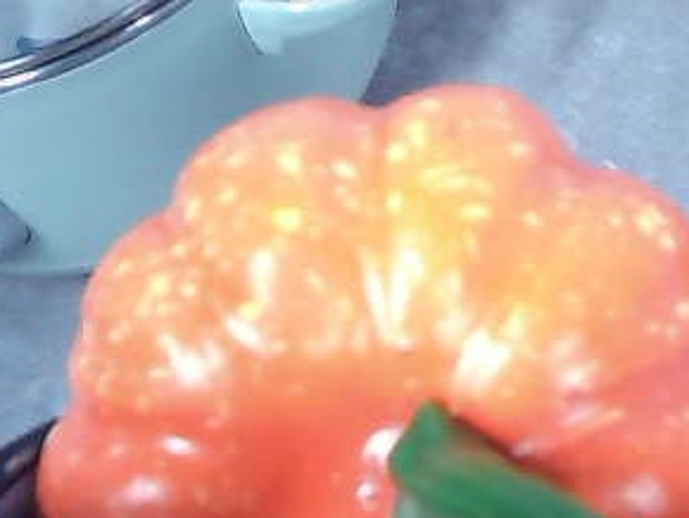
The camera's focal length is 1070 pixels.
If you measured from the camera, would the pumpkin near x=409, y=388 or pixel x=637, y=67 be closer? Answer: The pumpkin near x=409, y=388.
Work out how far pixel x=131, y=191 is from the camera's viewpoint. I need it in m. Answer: 0.349m.
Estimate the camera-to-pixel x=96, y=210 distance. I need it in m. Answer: 0.353m.
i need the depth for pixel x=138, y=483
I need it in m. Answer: 0.094m.
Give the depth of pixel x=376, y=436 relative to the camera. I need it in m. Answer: 0.095m.
